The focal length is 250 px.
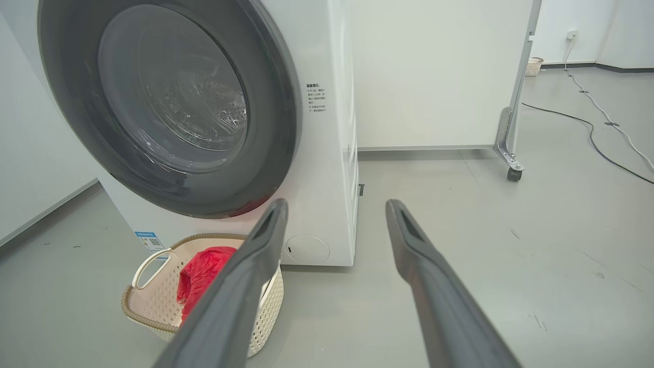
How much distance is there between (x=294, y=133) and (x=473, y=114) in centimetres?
85.6

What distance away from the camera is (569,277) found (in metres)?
0.56

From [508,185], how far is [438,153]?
1.184ft

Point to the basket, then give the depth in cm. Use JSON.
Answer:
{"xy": [154, 302], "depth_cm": 53.5}

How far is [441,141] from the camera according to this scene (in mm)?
1038

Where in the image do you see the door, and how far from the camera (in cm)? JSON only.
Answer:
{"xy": [72, 76], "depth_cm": 43.7}

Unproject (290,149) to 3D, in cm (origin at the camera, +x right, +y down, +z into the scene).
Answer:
(-6.4, -9.7, 43.7)

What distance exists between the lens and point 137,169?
529 mm

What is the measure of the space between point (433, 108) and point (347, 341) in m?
0.89

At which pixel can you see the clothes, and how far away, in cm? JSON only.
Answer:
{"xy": [205, 271], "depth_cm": 45.8}

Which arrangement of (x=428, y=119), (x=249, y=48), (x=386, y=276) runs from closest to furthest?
(x=249, y=48), (x=386, y=276), (x=428, y=119)

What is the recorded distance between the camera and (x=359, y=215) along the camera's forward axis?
0.86 meters

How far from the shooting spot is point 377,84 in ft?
3.14

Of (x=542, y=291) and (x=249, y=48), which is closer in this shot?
(x=249, y=48)

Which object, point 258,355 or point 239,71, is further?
point 258,355

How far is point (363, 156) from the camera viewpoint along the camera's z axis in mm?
1240

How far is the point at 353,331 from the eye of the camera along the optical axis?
20.81 inches

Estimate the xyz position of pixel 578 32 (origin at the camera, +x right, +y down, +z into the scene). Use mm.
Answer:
(2233, -1529, 2046)

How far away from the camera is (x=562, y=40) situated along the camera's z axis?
6.903 ft

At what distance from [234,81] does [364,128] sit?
71.5 cm
